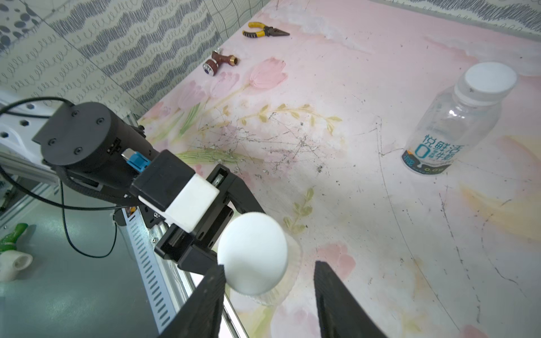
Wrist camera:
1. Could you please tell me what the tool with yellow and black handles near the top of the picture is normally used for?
It looks like a pair of pliers, which is normally used for gripping, bending or cutting things such as wire.
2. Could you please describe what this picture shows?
A black robotic arm reaches beside a round white-topped object on a pale pink floral table, with a clear white-capped bottle on the right, a yellow-handled tool and a small reddish-brown metallic object near the far edge, and two dark gripper fingers at the bottom.
3. Shift the hand to face the white cap at (253, 253): how much over and up or down? [mm] No need to be exact. Answer in JSON. Positive means right and up.
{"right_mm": -8, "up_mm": 10}
4. For the tool to point directly at the point at (451, 123), does it move up or down in the camera picture? Answer in JSON.
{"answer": "up"}
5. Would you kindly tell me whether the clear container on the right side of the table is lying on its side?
No, it is standing upright.
